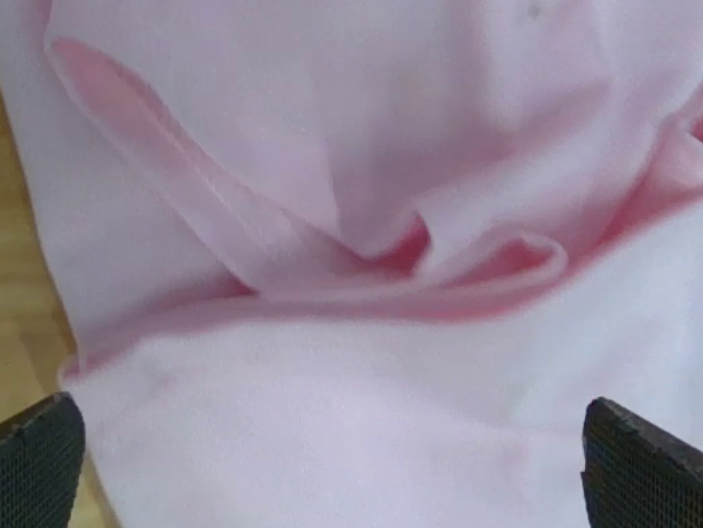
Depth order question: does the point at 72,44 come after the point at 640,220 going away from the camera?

nope

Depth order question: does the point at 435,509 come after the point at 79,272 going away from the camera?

yep

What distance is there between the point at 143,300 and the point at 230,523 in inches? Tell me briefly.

Looks like 2.8 inches.

